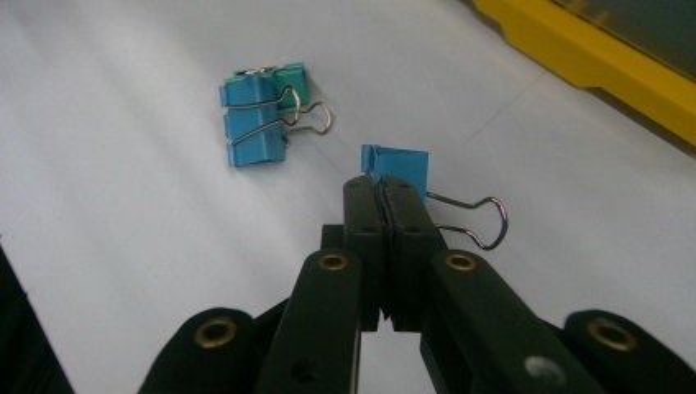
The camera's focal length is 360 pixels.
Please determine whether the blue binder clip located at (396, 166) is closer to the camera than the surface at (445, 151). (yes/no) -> Yes.
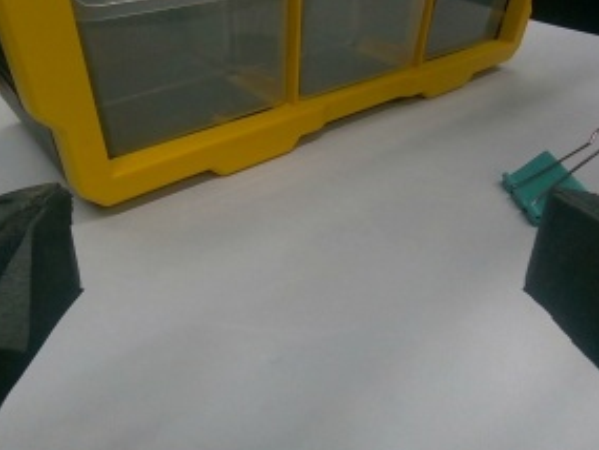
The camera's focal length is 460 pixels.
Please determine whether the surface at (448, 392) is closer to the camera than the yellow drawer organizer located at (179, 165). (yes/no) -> Yes.
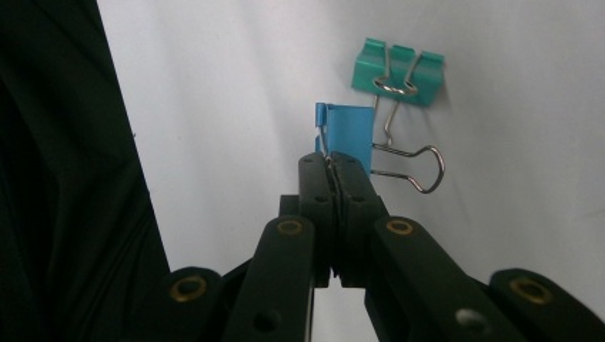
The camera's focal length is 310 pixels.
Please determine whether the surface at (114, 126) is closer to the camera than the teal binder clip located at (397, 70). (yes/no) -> No.
